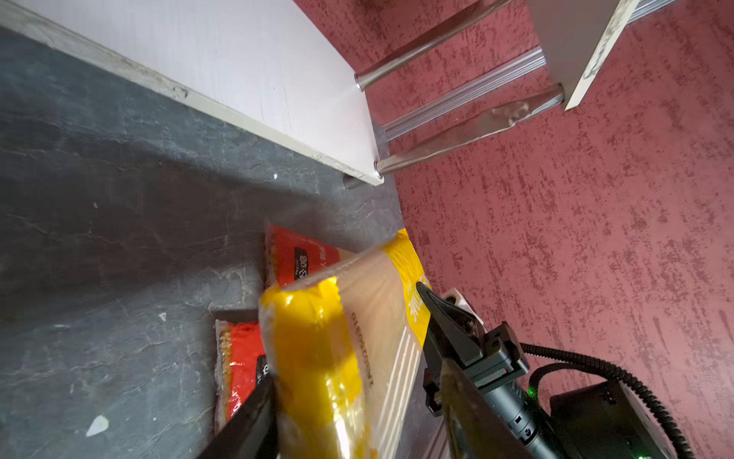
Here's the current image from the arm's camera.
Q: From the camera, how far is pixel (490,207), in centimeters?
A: 66.6
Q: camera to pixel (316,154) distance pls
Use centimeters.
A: 29.8
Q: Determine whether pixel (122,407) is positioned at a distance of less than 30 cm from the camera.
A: yes
